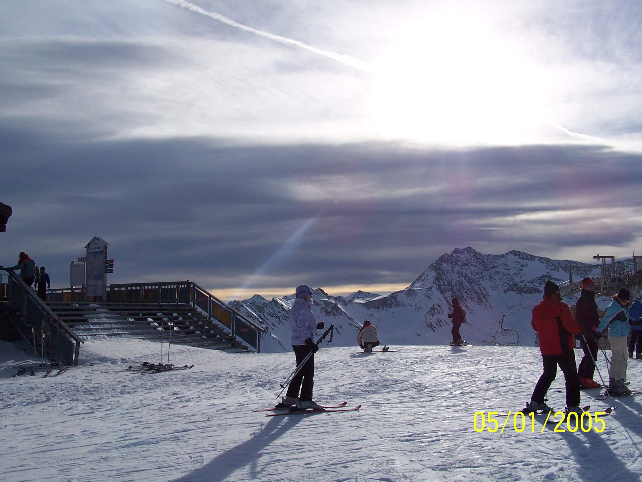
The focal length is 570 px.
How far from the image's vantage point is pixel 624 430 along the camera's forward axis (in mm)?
6242

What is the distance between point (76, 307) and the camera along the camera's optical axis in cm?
2080

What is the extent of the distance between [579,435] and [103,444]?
5.33 metres

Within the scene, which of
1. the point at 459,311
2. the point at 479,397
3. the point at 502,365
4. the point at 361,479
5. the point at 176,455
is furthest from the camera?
the point at 459,311

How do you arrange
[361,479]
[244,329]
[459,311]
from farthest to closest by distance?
[244,329] > [459,311] > [361,479]

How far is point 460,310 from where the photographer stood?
19.0m

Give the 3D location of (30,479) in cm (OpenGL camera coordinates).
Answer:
(-271, -222, -529)

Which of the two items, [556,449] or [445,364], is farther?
[445,364]

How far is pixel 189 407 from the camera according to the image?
8914mm

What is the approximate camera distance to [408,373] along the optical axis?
1166cm

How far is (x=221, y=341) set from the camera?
73.0ft

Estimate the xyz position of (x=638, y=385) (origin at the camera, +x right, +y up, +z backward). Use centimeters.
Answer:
(518, -235, -925)

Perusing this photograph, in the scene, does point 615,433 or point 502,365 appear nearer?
point 615,433

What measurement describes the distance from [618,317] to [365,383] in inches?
174

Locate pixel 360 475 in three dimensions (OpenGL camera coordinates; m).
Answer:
(0.35, -2.06, -5.00)

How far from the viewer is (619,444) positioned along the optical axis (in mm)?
5707

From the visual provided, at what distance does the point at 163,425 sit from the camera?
7.55 m

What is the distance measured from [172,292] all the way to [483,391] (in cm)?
1841

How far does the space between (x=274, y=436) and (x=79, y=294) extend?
21.5 metres

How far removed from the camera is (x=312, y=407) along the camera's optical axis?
318 inches

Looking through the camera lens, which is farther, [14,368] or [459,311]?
[459,311]

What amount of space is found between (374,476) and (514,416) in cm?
285

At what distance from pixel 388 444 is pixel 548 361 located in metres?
2.41
